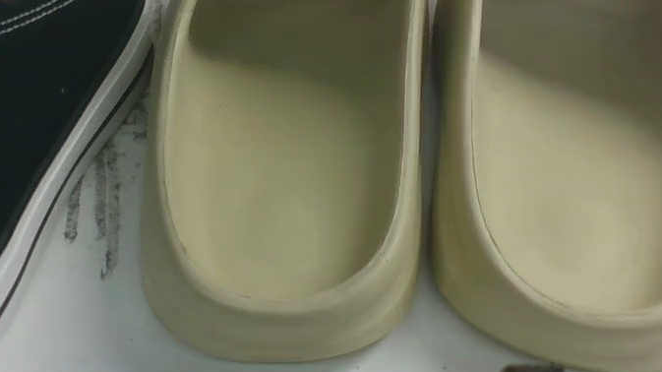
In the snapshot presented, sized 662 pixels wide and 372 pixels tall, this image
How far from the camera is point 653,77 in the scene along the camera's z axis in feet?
1.16

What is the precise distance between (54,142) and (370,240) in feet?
0.38

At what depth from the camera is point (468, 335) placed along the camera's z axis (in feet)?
0.98

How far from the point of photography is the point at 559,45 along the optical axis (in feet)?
1.21

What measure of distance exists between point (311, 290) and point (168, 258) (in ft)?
0.15

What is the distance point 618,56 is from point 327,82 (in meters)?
0.12

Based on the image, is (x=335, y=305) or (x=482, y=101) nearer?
(x=335, y=305)

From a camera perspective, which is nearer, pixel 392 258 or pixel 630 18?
pixel 392 258

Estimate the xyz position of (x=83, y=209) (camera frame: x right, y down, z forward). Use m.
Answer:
(-0.093, 0.009, 0.329)

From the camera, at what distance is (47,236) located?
0.32 meters

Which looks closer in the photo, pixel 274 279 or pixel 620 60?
pixel 274 279

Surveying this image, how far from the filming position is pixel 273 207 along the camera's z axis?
0.31 meters

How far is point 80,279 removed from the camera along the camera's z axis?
30.3 cm

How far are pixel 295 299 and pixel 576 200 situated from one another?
0.11m

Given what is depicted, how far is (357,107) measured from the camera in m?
0.34

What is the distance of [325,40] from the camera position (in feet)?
1.21

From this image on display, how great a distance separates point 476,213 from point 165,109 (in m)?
0.11

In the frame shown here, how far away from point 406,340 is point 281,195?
0.07 meters

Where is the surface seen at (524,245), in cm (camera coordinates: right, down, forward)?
(6.5, 2.0, 30.4)

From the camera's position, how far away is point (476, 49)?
328 millimetres

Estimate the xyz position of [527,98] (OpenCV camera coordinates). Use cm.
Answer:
(7.6, -3.3, 35.2)
